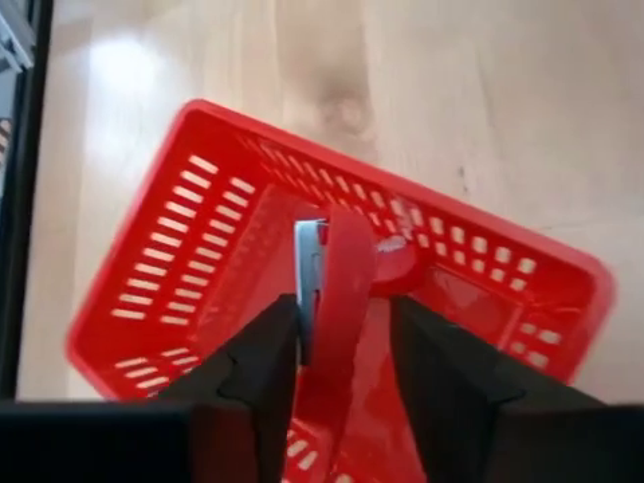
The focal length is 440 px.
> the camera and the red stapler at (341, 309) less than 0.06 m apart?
no
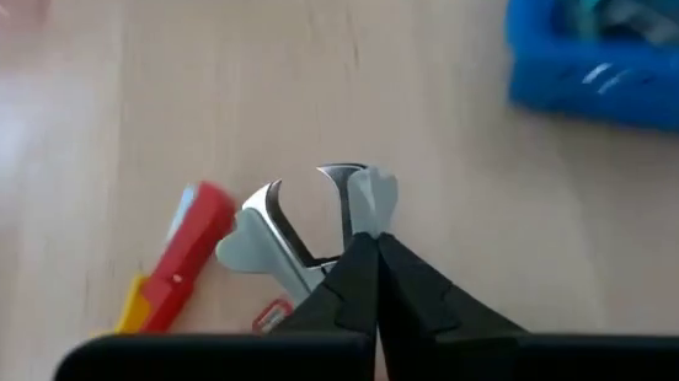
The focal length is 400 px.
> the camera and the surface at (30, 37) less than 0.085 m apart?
no
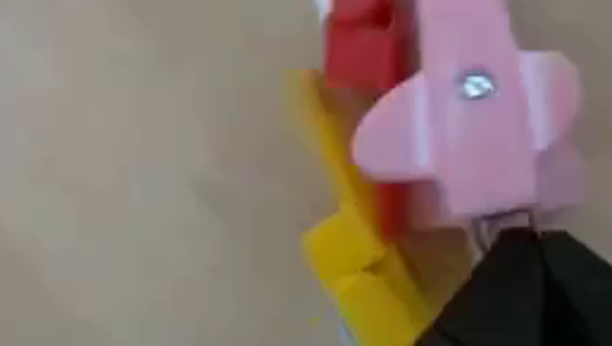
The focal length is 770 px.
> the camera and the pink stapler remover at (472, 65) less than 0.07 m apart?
no
